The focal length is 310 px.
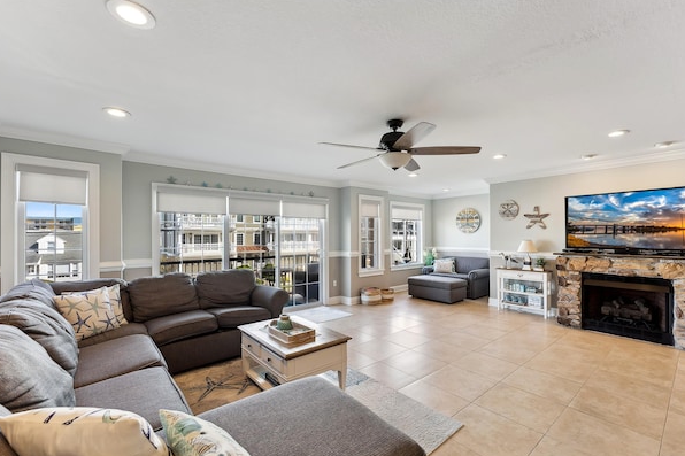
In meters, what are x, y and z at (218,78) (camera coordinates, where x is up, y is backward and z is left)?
(1.05, -2.21, 0.86)

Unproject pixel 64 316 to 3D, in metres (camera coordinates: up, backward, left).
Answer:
(-0.75, -2.68, 2.33)

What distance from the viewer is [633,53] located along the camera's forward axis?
1.83m

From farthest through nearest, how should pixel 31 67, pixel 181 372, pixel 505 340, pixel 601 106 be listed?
pixel 505 340 > pixel 181 372 > pixel 601 106 > pixel 31 67

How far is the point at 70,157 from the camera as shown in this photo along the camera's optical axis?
11.9 feet

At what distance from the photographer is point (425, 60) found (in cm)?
194

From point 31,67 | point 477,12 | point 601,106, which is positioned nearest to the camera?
point 477,12

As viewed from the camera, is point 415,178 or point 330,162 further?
point 415,178

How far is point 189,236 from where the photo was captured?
4.74m

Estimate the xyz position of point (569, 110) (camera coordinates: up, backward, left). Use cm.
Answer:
(103, -268, -200)

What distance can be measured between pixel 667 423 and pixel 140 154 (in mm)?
5932

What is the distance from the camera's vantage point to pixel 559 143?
3.61 metres

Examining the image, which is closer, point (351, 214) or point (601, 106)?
point (601, 106)

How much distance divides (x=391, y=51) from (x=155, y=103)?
202 centimetres

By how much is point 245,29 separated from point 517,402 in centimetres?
326

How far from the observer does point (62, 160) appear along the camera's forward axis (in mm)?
3559

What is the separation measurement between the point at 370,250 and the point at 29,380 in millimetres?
5837

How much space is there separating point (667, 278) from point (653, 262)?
0.73 feet

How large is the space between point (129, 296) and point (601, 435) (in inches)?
168

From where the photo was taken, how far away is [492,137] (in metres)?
3.40

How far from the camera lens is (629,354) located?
342cm

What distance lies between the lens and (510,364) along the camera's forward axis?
3.19 meters

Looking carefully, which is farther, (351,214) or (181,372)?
(351,214)
